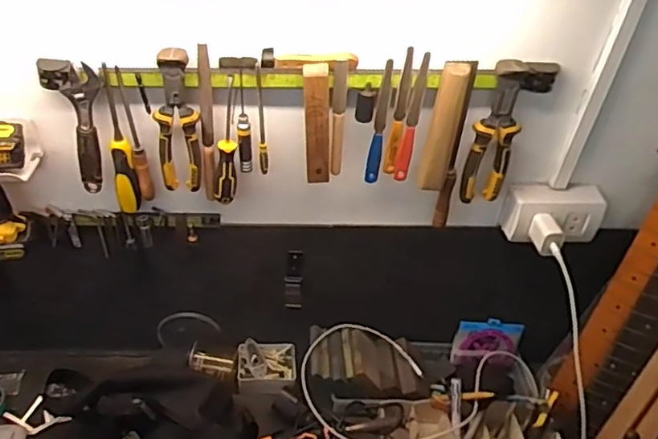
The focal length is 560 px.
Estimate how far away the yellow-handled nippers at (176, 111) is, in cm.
73.5
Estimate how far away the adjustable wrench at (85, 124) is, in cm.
75.0
